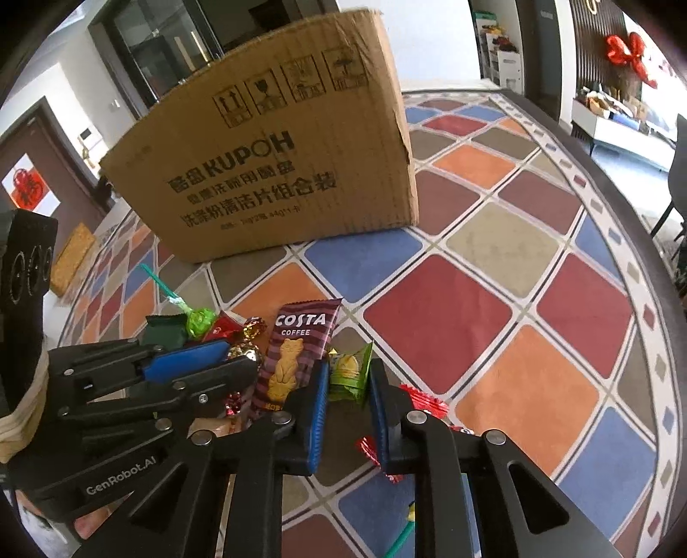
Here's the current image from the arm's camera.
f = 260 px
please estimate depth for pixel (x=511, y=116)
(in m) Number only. 0.263
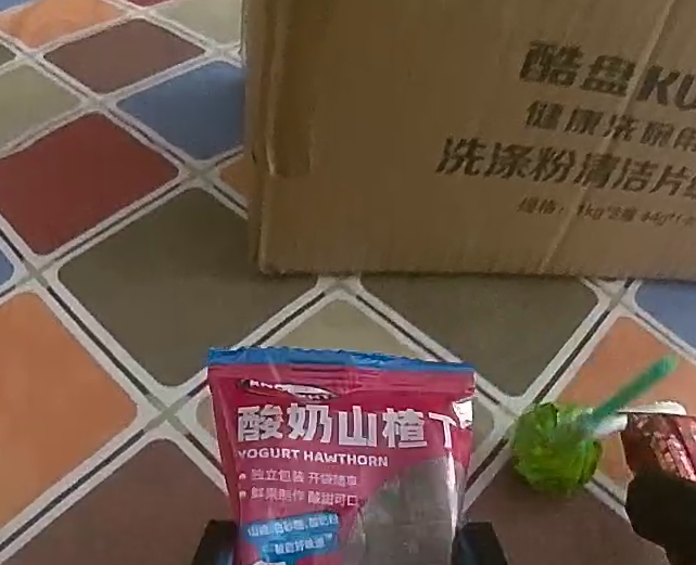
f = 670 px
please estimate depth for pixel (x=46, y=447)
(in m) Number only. 0.169
